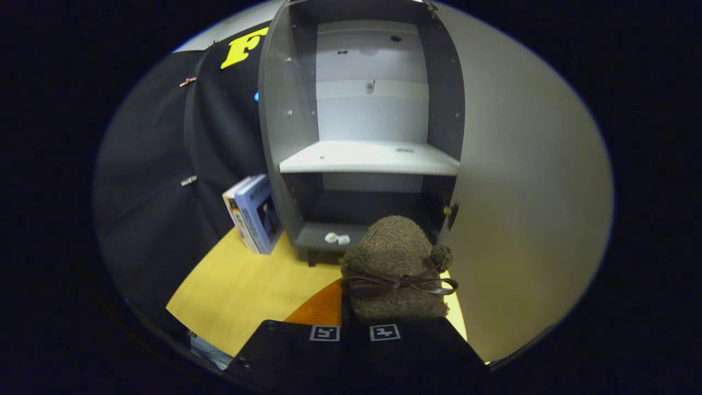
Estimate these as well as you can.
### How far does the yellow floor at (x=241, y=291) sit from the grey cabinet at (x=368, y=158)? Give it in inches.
19.1 inches

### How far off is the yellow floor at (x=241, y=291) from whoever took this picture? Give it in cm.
35.2 centimeters

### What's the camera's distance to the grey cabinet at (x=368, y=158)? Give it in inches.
12.1 inches

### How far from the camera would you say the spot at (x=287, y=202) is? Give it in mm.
345 millimeters

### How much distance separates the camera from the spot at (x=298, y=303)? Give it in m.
0.346 meters

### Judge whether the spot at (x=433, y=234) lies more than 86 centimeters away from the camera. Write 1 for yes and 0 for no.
0

